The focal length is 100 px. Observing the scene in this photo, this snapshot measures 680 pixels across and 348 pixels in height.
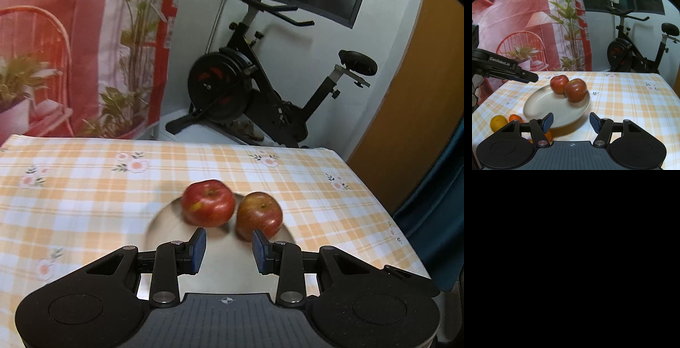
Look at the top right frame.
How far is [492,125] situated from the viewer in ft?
0.596

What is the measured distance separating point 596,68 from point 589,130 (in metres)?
1.454

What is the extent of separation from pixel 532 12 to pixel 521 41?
0.867ft

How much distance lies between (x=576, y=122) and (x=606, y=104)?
9.8 centimetres

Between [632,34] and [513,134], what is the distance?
5.167 feet

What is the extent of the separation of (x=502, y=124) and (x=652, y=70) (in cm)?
119.7

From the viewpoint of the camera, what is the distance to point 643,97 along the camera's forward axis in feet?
0.795

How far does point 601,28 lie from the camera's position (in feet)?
3.982

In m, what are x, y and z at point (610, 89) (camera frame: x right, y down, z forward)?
(0.130, -0.008, 0.311)

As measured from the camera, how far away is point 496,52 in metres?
0.517

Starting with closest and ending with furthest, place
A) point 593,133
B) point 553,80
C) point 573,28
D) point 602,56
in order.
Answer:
point 593,133 → point 553,80 → point 573,28 → point 602,56

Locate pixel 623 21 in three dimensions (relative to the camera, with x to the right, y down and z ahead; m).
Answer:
(0.632, -0.843, 0.817)

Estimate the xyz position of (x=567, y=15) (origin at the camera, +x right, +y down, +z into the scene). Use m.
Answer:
(-0.036, -0.693, 0.688)

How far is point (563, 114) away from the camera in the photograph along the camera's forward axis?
0.251 m

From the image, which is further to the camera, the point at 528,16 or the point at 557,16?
the point at 557,16

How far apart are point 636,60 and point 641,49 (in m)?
0.295

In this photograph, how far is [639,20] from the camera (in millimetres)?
787

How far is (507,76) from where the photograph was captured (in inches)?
7.36

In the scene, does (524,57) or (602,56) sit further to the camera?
(602,56)

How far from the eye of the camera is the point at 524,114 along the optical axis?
241 millimetres

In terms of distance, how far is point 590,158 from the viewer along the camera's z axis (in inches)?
1.72

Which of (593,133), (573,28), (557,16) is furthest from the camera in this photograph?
(573,28)

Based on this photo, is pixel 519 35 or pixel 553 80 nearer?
pixel 553 80
